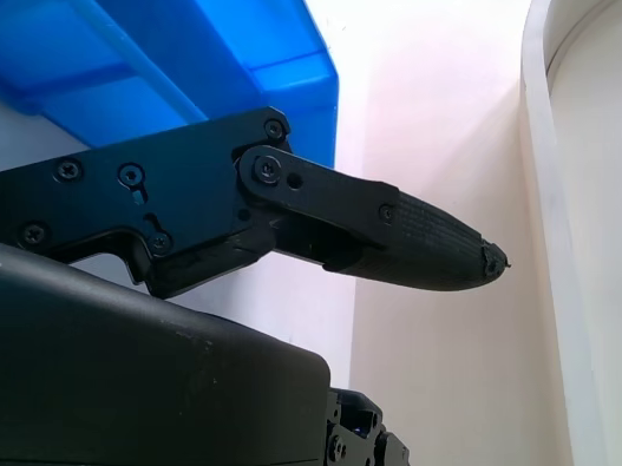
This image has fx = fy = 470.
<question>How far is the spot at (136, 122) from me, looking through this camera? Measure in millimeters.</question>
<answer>191 mm.</answer>
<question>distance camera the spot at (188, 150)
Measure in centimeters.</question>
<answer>8.1 cm.</answer>
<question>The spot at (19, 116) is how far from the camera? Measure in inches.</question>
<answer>7.4 in.</answer>
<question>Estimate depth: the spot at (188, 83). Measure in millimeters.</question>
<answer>287 mm.</answer>
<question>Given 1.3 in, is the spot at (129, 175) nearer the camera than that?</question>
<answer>No.</answer>
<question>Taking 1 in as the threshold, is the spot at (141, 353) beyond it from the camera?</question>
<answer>Yes.</answer>
